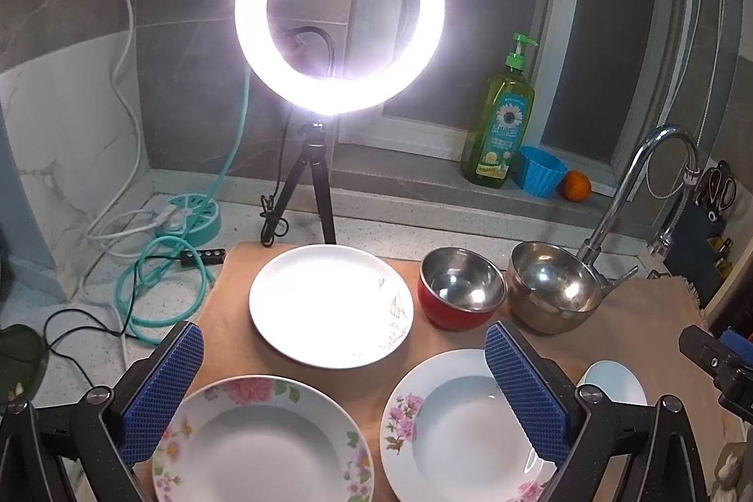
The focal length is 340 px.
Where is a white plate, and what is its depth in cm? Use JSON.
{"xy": [334, 306], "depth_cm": 38.7}
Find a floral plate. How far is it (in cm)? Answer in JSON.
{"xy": [459, 460], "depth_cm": 24.5}
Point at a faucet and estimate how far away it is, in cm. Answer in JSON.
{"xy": [590, 249], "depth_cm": 43.9}
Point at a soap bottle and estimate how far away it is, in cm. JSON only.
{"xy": [492, 143], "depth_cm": 52.9}
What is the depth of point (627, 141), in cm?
62.9
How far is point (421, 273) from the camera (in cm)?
37.2
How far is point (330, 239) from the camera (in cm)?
46.7
